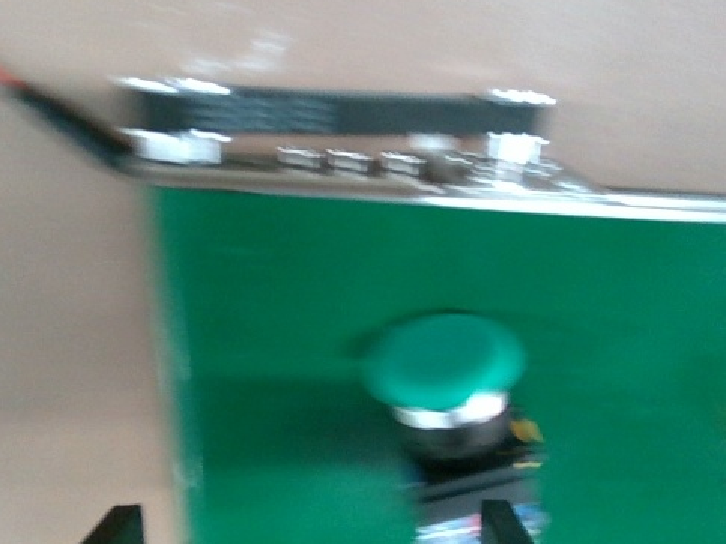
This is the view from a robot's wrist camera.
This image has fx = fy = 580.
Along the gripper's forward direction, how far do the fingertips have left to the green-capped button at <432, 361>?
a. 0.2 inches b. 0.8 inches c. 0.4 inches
b. 0.8 inches
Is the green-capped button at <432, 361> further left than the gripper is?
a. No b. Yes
a. No
